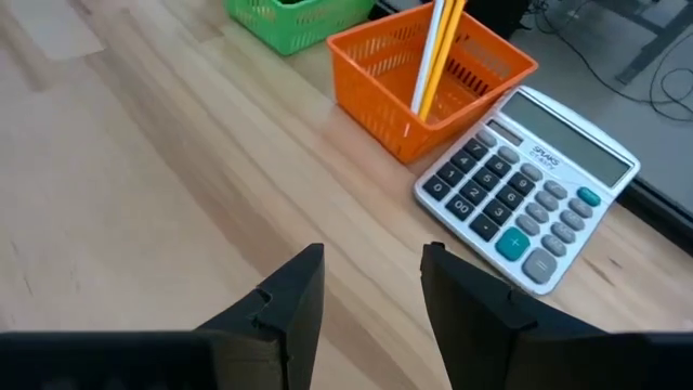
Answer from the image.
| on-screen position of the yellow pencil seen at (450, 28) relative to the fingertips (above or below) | above |
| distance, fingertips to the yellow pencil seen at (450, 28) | 277 mm |
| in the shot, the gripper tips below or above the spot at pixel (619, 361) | above |
